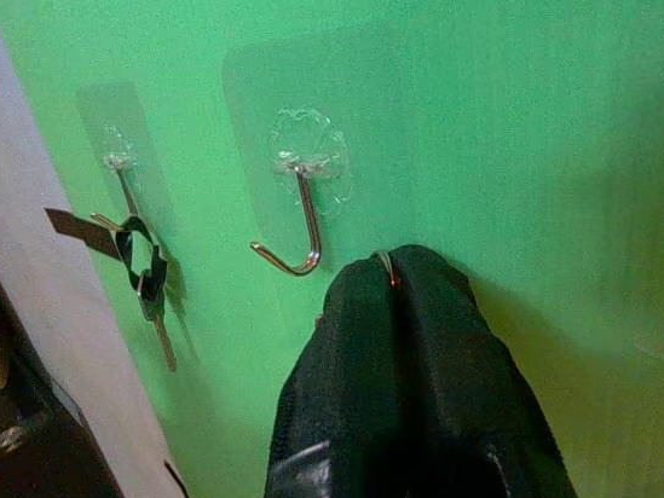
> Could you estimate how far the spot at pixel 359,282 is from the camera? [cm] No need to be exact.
Close to 9 cm.
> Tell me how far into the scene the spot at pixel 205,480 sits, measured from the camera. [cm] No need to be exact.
Looks like 30 cm.
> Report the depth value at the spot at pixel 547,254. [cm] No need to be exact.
That's 8 cm.
